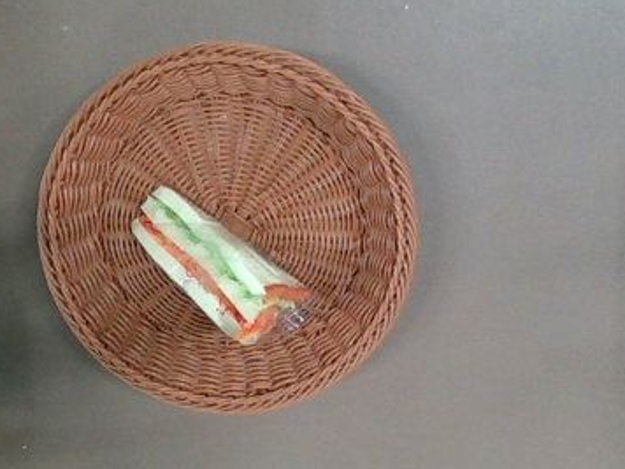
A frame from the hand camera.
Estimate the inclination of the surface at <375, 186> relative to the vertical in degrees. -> 27
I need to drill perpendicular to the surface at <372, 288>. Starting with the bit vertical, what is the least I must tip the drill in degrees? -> 63
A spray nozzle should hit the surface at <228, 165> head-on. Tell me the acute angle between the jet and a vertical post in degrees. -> 4
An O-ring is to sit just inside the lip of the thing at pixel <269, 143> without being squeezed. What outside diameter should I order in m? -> 0.27
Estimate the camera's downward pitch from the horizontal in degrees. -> 77
